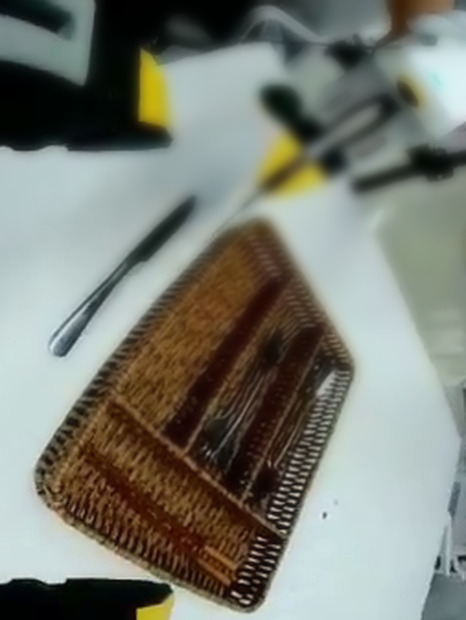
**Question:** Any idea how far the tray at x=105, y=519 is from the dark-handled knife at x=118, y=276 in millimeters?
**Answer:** 215 millimetres

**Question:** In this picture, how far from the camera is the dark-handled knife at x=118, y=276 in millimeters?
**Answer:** 355 millimetres

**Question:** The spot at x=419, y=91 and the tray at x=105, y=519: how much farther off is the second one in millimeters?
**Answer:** 89 millimetres

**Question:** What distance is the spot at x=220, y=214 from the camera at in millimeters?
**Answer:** 459 millimetres

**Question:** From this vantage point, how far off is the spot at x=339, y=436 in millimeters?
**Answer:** 577 millimetres

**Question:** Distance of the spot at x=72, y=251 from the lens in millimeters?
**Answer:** 323 millimetres

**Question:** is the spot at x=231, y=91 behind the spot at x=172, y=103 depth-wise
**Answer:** yep

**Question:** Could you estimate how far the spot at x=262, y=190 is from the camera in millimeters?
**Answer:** 306 millimetres

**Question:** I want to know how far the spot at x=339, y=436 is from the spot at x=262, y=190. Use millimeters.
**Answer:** 429 millimetres

